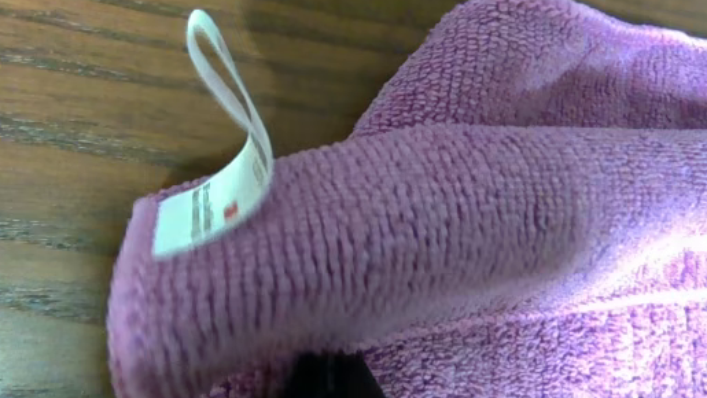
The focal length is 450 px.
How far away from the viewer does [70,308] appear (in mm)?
78

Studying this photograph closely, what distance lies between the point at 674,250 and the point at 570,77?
1.98 inches

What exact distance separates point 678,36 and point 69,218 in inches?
5.93

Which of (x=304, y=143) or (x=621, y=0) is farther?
(x=621, y=0)

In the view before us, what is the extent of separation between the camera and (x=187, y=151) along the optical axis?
0.085m

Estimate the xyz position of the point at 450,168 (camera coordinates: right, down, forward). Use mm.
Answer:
(19, -6, 90)

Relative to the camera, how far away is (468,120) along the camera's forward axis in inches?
3.93

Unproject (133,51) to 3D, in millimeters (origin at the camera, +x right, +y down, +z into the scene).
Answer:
(-41, -28, 81)

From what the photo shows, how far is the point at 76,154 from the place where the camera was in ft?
0.256

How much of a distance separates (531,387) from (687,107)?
84 mm

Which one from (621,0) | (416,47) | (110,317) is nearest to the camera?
(110,317)

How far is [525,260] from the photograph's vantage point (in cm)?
9.2

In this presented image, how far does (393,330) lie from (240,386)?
32mm

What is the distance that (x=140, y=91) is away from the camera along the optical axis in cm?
8.2

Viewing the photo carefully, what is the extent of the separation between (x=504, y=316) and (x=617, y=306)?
3.3 cm

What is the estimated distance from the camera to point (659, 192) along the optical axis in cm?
10.1

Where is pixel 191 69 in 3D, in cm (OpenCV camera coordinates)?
(-3.2, -2.5, 8.5)

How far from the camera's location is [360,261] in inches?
3.25

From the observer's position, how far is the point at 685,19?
0.135m

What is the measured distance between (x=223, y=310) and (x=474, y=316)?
54 millimetres

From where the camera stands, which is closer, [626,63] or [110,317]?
[110,317]

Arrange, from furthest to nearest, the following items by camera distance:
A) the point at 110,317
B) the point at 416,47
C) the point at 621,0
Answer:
the point at 621,0
the point at 416,47
the point at 110,317
